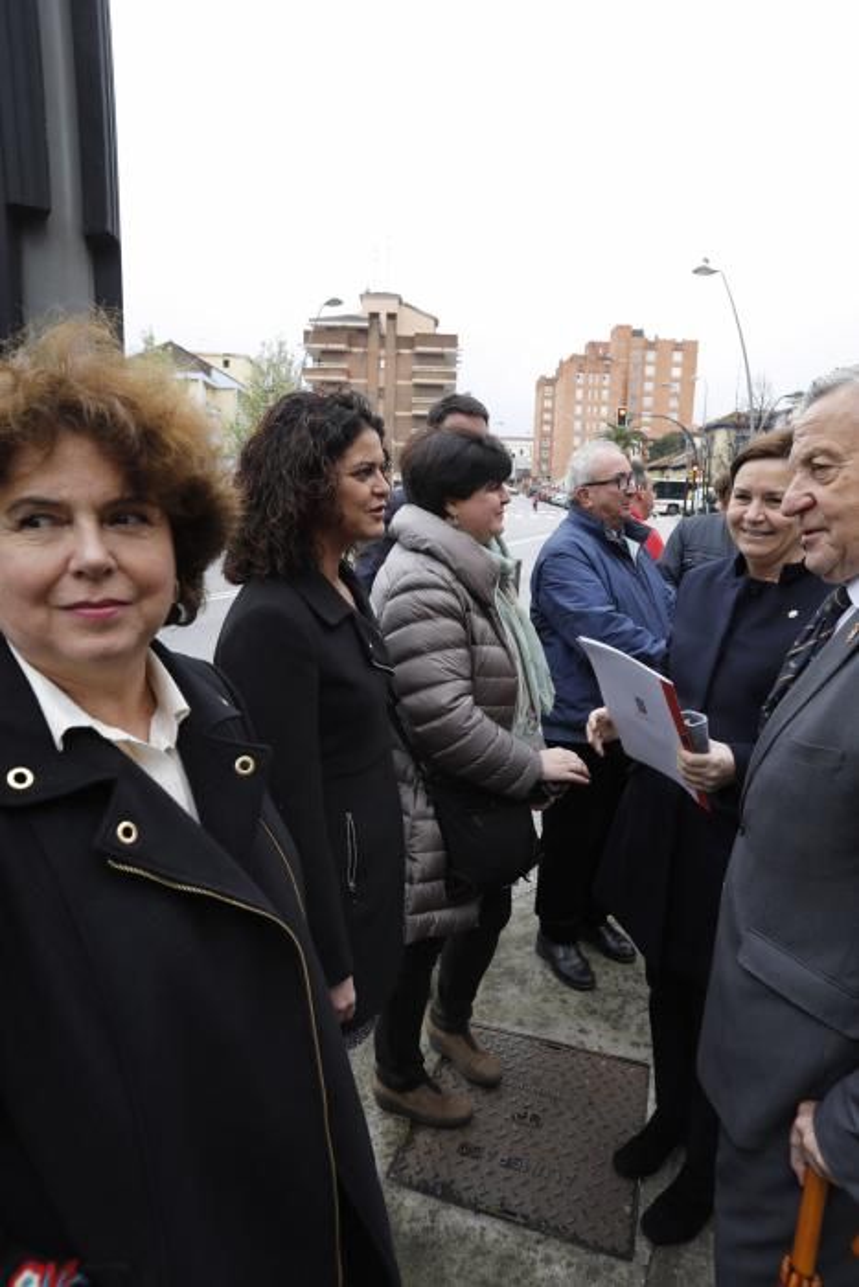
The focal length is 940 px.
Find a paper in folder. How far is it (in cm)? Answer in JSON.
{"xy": [641, 710], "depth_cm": 167.4}
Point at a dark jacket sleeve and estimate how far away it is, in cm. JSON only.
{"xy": [297, 754], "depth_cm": 147.0}
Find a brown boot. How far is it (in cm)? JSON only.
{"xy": [425, 1104], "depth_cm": 194.6}
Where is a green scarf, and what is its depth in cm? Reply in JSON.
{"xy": [523, 648], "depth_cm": 202.8}
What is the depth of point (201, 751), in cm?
112.6
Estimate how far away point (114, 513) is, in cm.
106.0
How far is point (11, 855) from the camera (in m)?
0.909
